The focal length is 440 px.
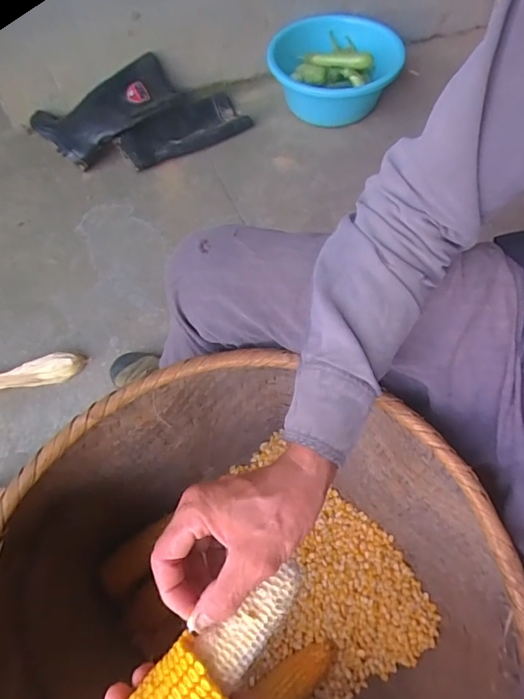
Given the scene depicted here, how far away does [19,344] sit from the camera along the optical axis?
945 mm

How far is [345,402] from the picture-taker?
324 mm

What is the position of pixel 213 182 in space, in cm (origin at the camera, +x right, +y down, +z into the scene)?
(-12.9, -44.2, 115.4)

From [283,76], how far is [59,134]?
1.974 feet

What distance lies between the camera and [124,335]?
37.09 inches

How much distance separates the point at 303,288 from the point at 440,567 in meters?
0.442

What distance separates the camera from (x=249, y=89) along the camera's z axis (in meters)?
1.309

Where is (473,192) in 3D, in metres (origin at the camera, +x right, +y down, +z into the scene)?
(0.147, -0.109, 0.304)

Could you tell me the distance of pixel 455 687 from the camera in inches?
20.76

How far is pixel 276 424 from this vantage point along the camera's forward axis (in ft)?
2.491

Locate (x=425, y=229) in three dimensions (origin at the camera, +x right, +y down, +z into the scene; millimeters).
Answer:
(128, -94, 342)

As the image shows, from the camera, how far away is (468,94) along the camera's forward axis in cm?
28.8

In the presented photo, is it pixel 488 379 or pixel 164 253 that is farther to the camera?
pixel 164 253

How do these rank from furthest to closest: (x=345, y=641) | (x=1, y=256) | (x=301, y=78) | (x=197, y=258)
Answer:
(x=301, y=78), (x=1, y=256), (x=345, y=641), (x=197, y=258)

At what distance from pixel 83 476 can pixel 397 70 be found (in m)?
1.342

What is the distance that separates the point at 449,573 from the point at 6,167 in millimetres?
1487

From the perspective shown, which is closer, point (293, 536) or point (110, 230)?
point (293, 536)

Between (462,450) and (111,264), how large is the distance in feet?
2.796

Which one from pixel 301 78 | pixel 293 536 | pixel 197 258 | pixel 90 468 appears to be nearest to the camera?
pixel 293 536

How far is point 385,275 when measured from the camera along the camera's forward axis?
0.341 metres

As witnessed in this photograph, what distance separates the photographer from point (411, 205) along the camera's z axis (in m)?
0.338

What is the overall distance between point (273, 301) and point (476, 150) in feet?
0.630

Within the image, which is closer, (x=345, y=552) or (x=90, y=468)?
(x=90, y=468)
